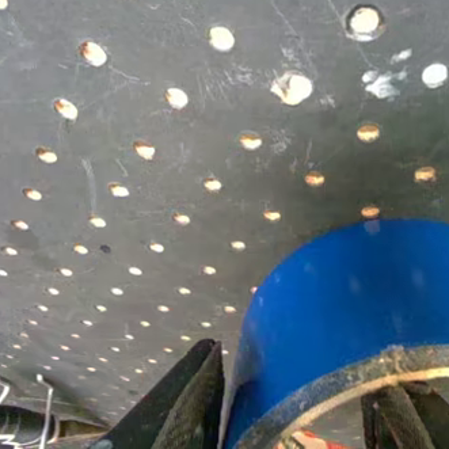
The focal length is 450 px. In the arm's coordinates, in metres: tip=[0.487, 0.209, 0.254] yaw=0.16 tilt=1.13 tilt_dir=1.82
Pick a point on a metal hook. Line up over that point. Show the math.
Metal hook: pixel (2, 381)
Where the gripper would land: (292, 345)
Error right in the picture ≈ -0.196 m
Error up in the picture ≈ 0.031 m, after correcting for the viewing angle (in raw pixels, the point is below the landing spot)
Picture right, in the arm's axes = (cos(yaw), sin(yaw)) = (cos(0.16), sin(0.16)) = (0.987, 0.159)
Picture up, in the arm's axes = (-sin(yaw), cos(yaw)) = (-0.159, 0.987)
Move = error right · picture right + error up · picture up = -0.196 · (0.987, 0.159) + 0.031 · (-0.159, 0.987) = (-0.198, -0.001) m
Goal = tip + move = (0.487, 0.209) + (-0.198, -0.001) = (0.289, 0.208) m
Distance to move = √((-0.198)² + (-0.001)²) = 0.198 m
Lined up before moving (within 0.02 m)? 0.198 ≥ 0.02, so no
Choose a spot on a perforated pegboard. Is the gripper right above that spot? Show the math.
Perforated pegboard: pixel (426, 125)
Where the gripper would land: (292, 345)
Error right in the picture ≈ 0.033 m
Error up in the picture ≈ 0.034 m
Picture right, in the arm's axes = (cos(yaw), sin(yaw)) = (cos(0.16), sin(0.16)) = (0.987, 0.159)
Picture up, in the arm's axes = (-sin(yaw), cos(yaw)) = (-0.159, 0.987)
Move = error right · picture right + error up · picture up = 0.033 · (0.987, 0.159) + 0.034 · (-0.159, 0.987) = (0.027, 0.039) m
Goal = tip + move = (0.487, 0.209) + (0.027, 0.039) = (0.514, 0.248) m
Distance to move = √(0.027² + 0.039²) = 0.047 m
Lined up (within 0.02 m)? 0.047 ≥ 0.02, so no
